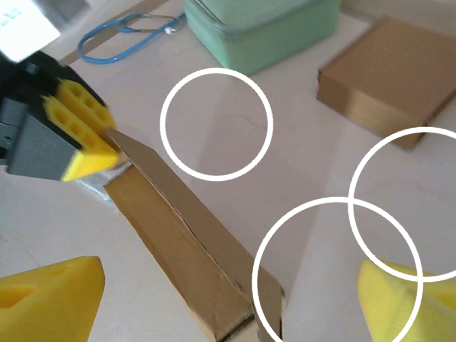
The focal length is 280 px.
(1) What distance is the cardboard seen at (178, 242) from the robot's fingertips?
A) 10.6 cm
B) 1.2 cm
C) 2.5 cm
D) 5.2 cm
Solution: A
